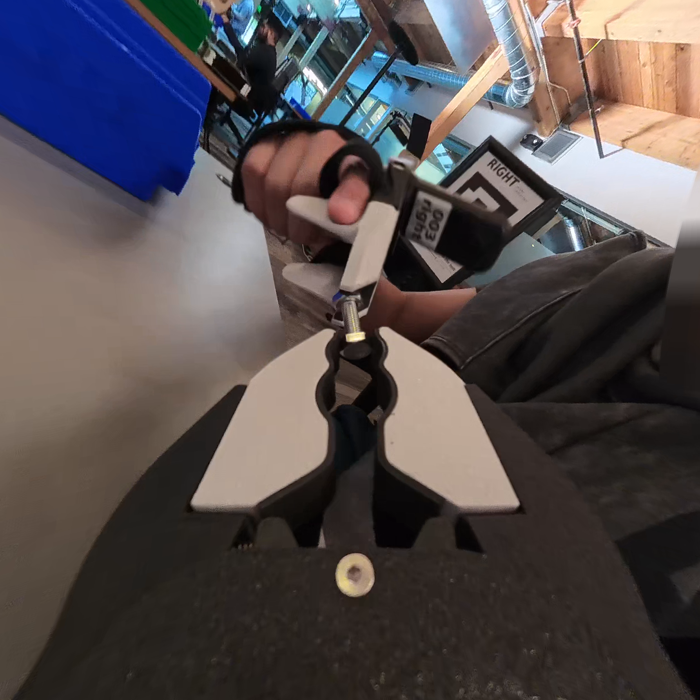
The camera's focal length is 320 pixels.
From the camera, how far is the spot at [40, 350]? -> 16.2 centimetres
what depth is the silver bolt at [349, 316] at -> 14.0 centimetres
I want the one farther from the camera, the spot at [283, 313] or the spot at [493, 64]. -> the spot at [493, 64]
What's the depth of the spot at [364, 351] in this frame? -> 13.6 centimetres
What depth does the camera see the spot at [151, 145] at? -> 28.3 centimetres
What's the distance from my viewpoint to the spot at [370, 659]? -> 4.0 centimetres
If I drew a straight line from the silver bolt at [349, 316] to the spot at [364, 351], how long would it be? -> 1.7 centimetres
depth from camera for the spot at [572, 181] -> 361.7 centimetres
